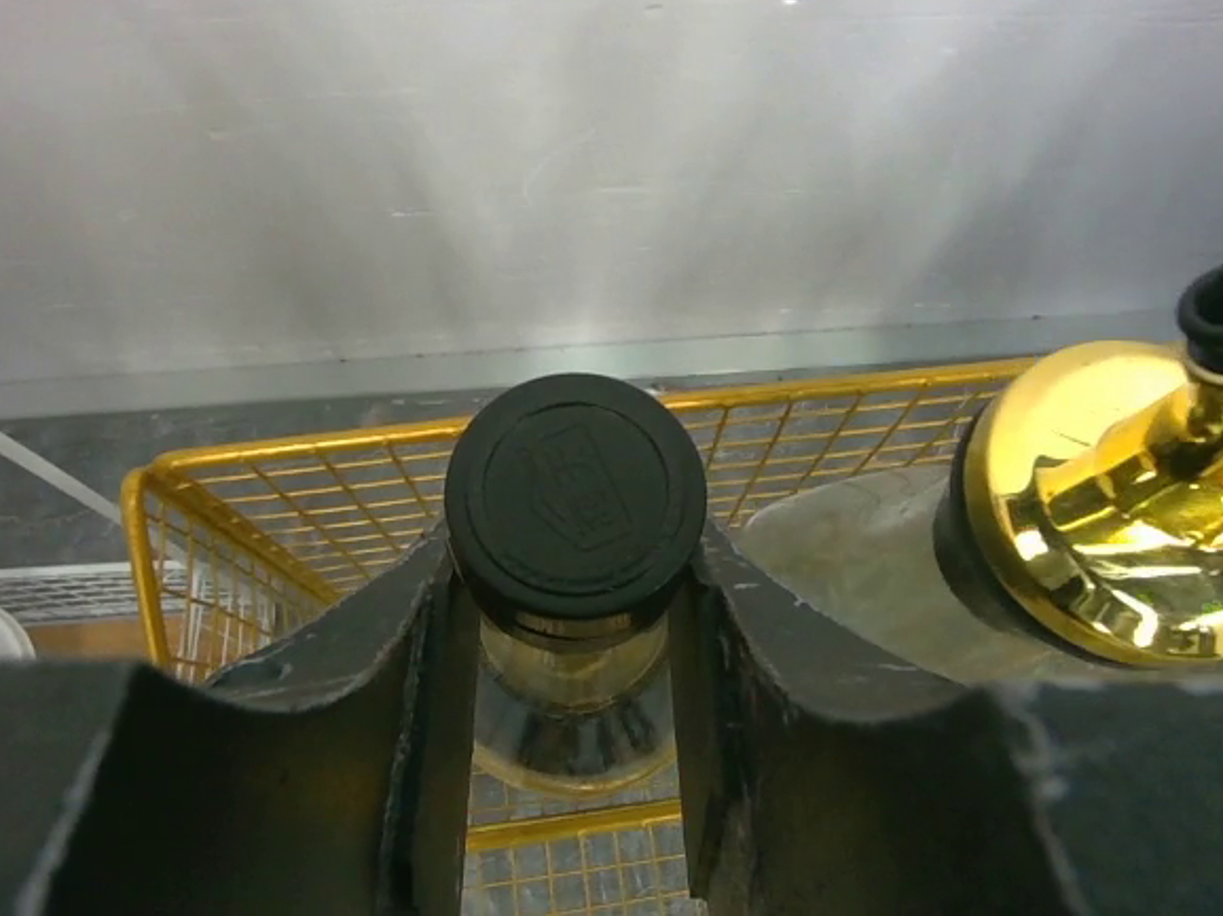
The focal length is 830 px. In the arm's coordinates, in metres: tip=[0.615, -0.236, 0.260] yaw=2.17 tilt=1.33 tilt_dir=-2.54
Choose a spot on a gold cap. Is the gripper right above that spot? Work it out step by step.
Gold cap: pixel (1111, 460)
Where the gripper would land: (577, 518)
Gap right in the picture ~ 0.053 m
Gap up in the picture ~ -0.018 m (measured parallel to the ground, though from here the point appears above the landing spot)
Picture right, in the arm's axes = (cos(yaw), sin(yaw)) = (cos(2.17), sin(2.17)) = (-0.564, 0.826)
Picture up, in the arm's axes = (-sin(yaw), cos(yaw)) = (-0.826, -0.564)
Move = gap right * picture right + gap up * picture up = 0.053 * (-0.564, 0.826) + (-0.018) * (-0.826, -0.564) = (-0.015, 0.054) m
New position = tip + move = (0.615, -0.236) + (-0.015, 0.054) = (0.600, -0.182) m
Length of the move = sqrt((-0.015)**2 + 0.054**2) = 0.056 m
Lined up (within 0.02 m)? 0.056 >= 0.02, so no
